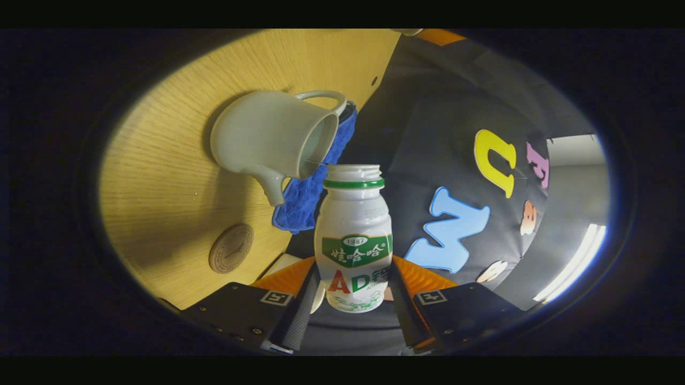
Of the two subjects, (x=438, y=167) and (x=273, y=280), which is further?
(x=438, y=167)

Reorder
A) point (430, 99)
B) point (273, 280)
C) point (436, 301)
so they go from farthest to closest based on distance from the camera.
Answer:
point (430, 99) > point (273, 280) > point (436, 301)

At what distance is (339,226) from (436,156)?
51.1cm

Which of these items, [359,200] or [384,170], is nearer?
[359,200]

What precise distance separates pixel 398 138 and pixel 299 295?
0.524 meters

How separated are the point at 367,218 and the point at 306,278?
65mm

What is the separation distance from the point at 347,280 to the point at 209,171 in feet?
0.483

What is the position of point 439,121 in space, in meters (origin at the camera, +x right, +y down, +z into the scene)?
(0.365, -0.361, 0.439)

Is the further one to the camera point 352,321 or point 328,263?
point 352,321

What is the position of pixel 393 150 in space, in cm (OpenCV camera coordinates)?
(15.4, -19.1, 45.3)

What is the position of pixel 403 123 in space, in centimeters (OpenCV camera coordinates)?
(20.6, -31.6, 44.8)

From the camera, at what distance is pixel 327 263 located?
0.361ft

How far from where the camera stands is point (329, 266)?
109 mm

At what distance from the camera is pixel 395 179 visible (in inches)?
17.83

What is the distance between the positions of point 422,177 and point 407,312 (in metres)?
0.471

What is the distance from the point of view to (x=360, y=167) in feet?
0.312

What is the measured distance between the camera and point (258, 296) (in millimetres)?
64

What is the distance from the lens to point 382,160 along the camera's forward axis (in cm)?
45.2

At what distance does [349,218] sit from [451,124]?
0.660 m

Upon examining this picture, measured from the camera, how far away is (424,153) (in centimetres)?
45.1

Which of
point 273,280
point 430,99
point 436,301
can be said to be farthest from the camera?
point 430,99

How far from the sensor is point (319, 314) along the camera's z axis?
47.7 cm

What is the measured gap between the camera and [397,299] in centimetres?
9.0
